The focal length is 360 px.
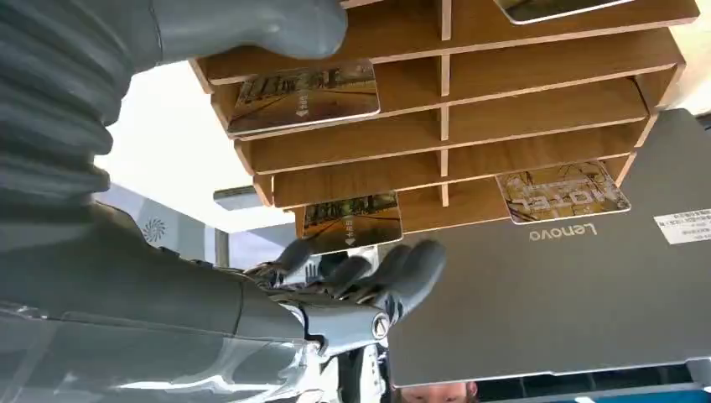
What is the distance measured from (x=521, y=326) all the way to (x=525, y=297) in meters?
0.026

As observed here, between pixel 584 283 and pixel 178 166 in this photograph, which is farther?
pixel 178 166

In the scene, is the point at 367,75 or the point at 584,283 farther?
the point at 584,283

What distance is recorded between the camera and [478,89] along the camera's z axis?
16.2 cm

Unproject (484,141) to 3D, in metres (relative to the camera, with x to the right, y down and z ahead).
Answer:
(0.063, -0.031, 0.179)

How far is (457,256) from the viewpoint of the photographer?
1.151 feet

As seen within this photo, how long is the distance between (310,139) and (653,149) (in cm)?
37.9

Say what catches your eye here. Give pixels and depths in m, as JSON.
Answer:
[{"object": "rack", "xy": [537, 101], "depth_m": 0.181}]

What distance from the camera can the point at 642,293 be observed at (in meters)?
0.301

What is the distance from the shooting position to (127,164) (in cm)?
39.2

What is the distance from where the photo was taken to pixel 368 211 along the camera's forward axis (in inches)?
7.88

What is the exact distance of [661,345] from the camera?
0.279 metres

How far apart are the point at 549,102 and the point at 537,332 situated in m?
0.207

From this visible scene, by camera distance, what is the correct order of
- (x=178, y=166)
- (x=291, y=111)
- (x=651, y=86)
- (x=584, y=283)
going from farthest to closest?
(x=178, y=166) → (x=584, y=283) → (x=651, y=86) → (x=291, y=111)

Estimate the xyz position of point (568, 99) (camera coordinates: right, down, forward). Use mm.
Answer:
(106, -52, 180)

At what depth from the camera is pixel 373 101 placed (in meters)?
0.127

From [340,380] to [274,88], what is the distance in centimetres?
196.6

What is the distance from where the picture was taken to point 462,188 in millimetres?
225
